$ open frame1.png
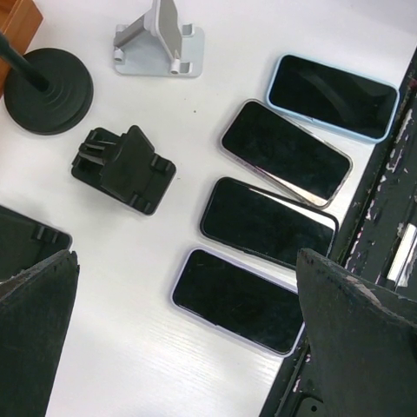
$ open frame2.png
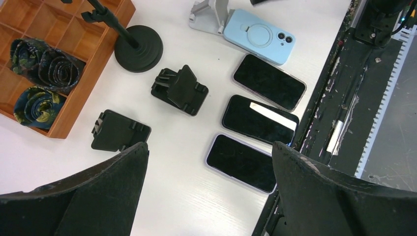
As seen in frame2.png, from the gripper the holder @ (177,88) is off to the left.
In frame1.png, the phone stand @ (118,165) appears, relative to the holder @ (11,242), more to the right.
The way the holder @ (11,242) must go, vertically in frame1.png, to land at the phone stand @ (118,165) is up.
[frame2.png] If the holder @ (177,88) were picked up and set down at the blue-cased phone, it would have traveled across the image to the right.
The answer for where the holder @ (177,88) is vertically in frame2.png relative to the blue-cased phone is down.
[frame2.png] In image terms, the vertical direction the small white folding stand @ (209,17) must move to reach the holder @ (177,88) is down.
